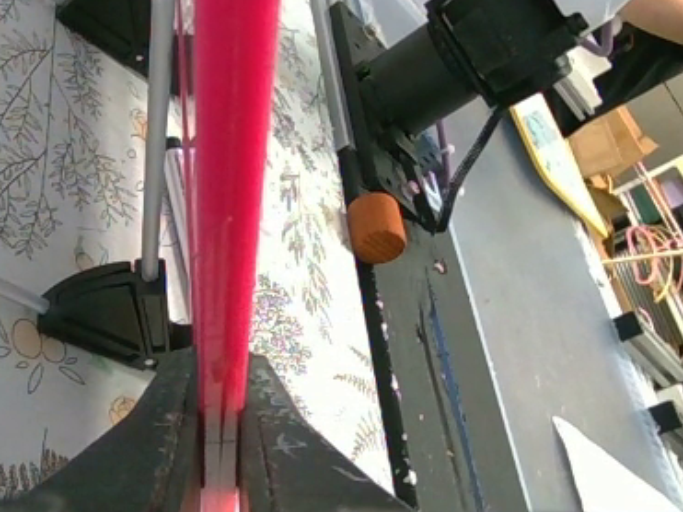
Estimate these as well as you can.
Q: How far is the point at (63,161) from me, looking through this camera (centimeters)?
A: 28 cm
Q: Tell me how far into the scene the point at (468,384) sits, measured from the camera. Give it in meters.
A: 0.49 m
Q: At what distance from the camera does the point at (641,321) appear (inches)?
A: 37 in
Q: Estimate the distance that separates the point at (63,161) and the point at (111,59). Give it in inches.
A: 3 in
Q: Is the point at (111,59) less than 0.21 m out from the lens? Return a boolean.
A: false
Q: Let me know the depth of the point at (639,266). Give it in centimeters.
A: 414 cm
